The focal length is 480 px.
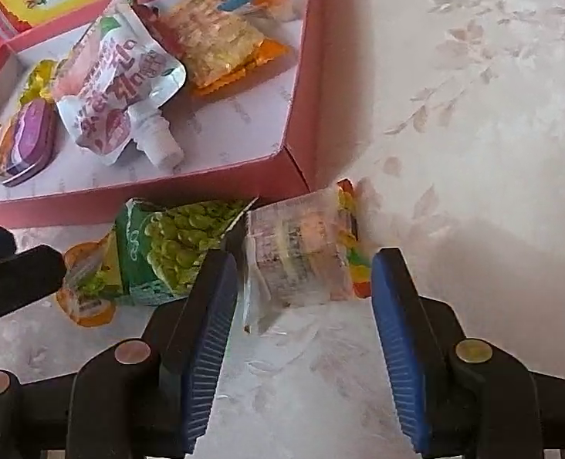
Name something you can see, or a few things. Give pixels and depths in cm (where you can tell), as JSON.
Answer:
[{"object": "clear packet", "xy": [296, 247]}, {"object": "orange packet", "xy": [221, 42], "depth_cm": 22.6}, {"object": "green snack packet", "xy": [168, 247], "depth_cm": 14.8}, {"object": "pink tray", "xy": [306, 101], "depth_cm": 18.6}, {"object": "orange jelly cup", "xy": [85, 293], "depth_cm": 16.7}]

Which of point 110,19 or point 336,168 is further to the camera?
point 110,19

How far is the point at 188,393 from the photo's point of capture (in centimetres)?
7.6

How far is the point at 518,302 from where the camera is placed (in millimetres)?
134

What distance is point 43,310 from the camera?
0.683 feet

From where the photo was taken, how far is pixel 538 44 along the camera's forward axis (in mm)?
176

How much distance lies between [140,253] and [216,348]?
66mm

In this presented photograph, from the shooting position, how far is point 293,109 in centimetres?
16.8

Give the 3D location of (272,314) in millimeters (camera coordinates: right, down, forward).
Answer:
(-4, 30, 167)

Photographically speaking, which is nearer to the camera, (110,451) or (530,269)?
(110,451)

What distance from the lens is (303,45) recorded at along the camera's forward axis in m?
0.19

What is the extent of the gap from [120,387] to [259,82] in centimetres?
18.7

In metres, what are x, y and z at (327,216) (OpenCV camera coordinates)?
(0.015, -0.004, 0.160)

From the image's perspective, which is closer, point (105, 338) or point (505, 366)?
point (505, 366)

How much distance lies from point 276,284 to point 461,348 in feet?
0.29

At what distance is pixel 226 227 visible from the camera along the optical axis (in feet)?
0.54

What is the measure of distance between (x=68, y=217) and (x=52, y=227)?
0.02m

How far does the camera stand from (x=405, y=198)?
0.17m
